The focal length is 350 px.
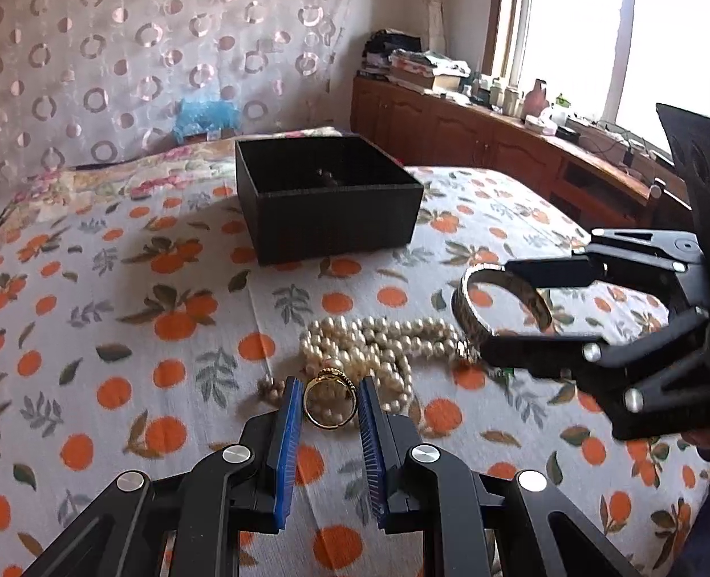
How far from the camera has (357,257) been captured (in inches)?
10.64

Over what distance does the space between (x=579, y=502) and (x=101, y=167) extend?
5.136 ft

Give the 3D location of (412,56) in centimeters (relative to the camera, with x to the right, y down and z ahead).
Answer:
(32.6, -124.3, 157.2)

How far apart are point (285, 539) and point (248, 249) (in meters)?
0.20

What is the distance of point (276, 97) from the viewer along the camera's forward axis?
1869 mm

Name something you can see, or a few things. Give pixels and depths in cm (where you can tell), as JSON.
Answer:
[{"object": "orange-print bedspread", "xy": [104, 323], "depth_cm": 18.4}, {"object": "black open box", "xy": [326, 198], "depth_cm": 23.0}, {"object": "cluttered wooden counter", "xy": [503, 129], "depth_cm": 131.1}, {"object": "gold ring", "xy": [329, 404]}]

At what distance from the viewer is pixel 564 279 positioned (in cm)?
16.9

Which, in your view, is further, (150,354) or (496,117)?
(496,117)

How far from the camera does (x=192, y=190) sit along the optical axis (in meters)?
0.33

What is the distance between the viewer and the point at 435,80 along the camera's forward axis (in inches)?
61.48

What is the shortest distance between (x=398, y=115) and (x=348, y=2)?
867mm

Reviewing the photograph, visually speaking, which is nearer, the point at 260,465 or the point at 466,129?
the point at 260,465

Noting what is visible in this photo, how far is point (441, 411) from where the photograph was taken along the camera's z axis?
0.18m

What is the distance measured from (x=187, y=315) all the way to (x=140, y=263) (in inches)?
3.02

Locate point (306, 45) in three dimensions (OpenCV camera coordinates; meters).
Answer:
(-0.264, -1.472, 1.742)

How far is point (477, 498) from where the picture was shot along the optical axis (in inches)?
2.46

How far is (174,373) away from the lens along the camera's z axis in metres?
0.17

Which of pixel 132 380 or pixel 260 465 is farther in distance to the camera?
pixel 132 380
